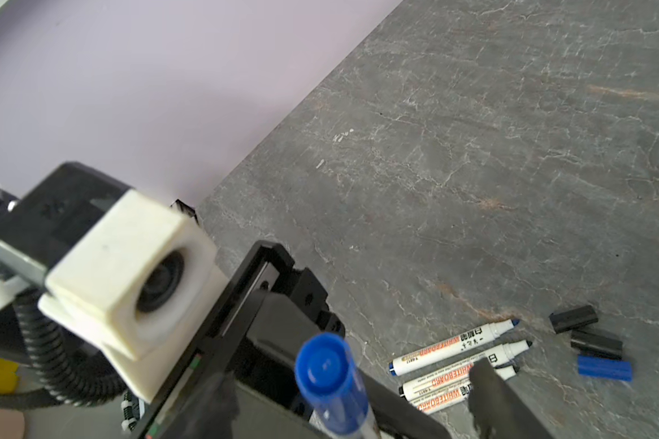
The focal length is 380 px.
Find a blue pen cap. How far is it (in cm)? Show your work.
Pixel: (326, 376)
Edges: (303, 396), (358, 374)
Size in the image = √((358 − 303)² + (396 − 374)²) = 59 px
Physical size ≈ 1.5 cm
Depth = focal length × physical size / size in the image = 380 × 1.5 / 59 = 9.7 cm
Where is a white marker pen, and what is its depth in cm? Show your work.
Pixel: (481, 335)
Edges: (389, 369), (518, 322)
Size in the image = √((518 − 389)² + (369 − 322)²) = 137 px
Physical size ≈ 12.6 cm
Depth = focal length × physical size / size in the image = 380 × 12.6 / 137 = 34.9 cm
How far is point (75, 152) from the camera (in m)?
0.607
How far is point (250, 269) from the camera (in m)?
0.179
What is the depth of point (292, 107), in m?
0.737
